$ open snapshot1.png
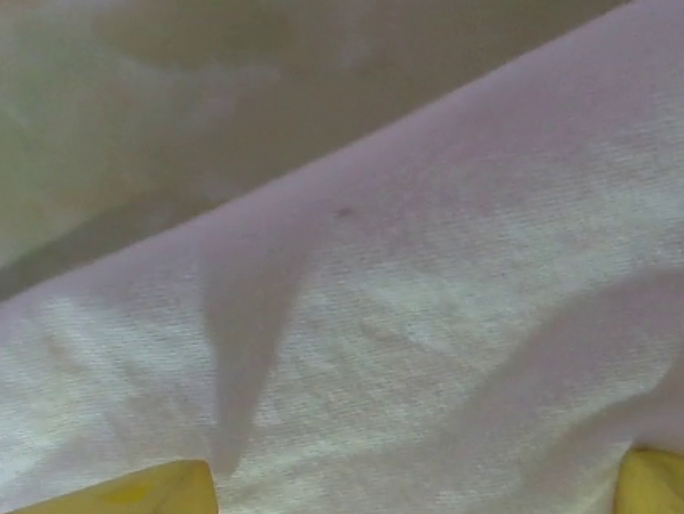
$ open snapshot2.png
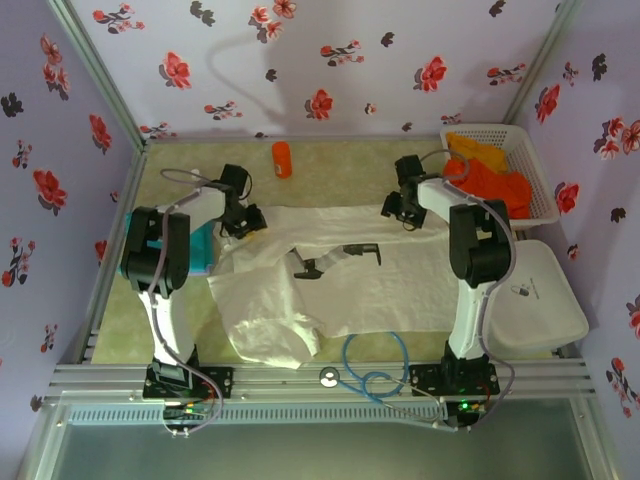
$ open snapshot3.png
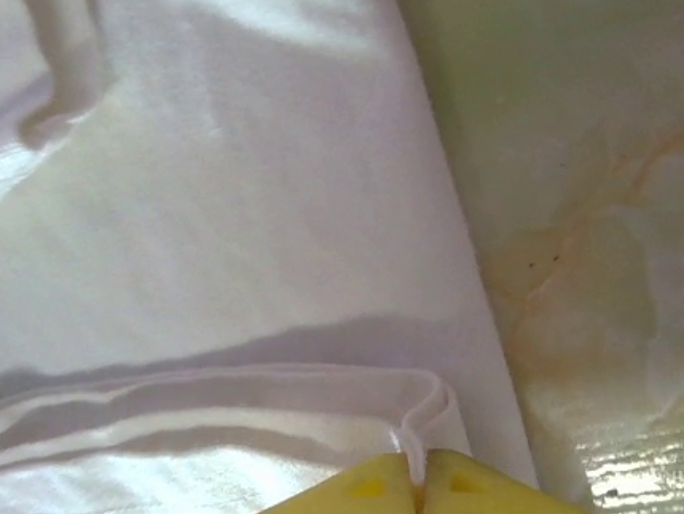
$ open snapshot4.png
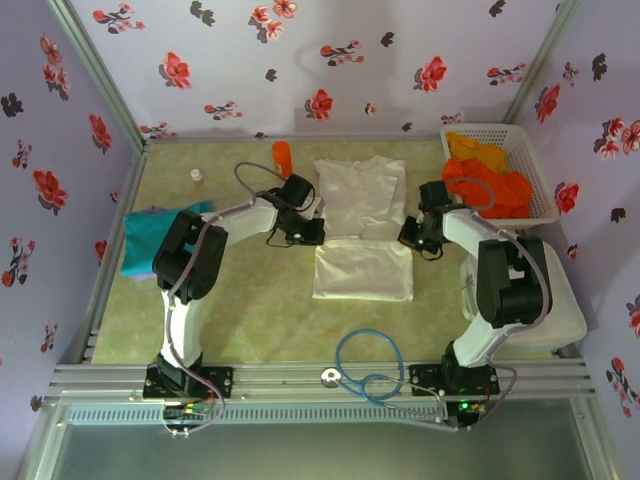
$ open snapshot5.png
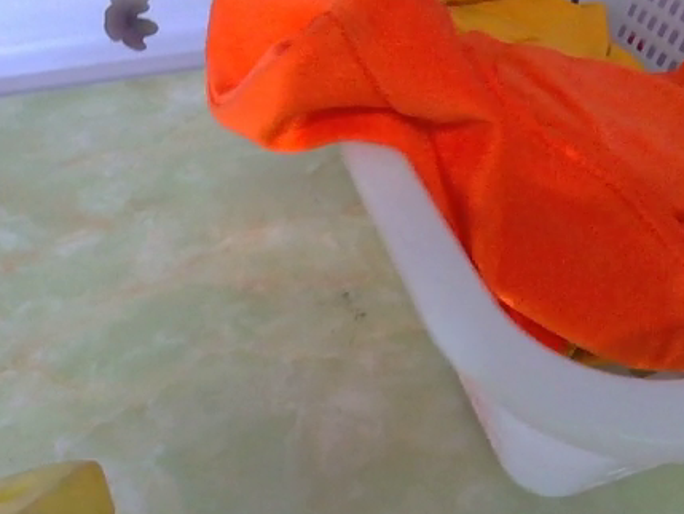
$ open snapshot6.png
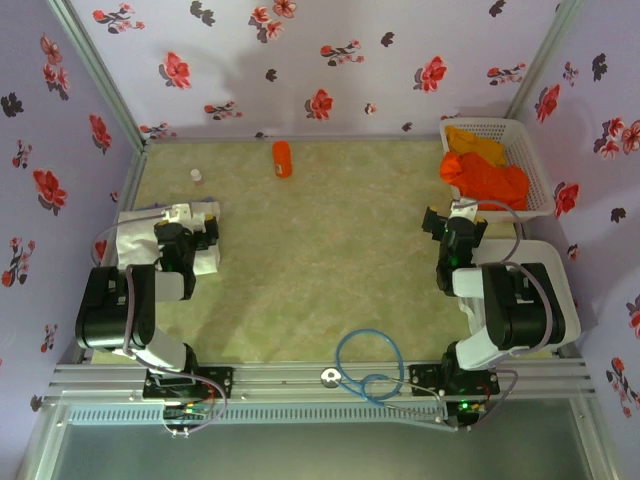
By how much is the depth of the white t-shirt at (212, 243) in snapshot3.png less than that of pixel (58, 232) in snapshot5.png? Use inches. 6.8
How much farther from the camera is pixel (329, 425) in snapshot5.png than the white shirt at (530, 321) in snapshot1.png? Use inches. 4.9
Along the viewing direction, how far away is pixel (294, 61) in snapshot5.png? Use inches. 5.1
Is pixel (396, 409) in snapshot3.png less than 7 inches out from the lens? Yes
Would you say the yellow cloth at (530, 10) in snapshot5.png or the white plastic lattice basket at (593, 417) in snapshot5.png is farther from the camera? yellow cloth
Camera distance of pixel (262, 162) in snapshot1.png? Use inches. 3.8
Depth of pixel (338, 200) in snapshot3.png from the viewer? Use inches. 4.3
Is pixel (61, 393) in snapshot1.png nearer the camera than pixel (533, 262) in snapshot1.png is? No
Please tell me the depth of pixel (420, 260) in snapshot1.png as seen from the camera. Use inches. 3.6
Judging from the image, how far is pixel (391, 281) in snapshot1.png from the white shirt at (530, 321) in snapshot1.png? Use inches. 0.8
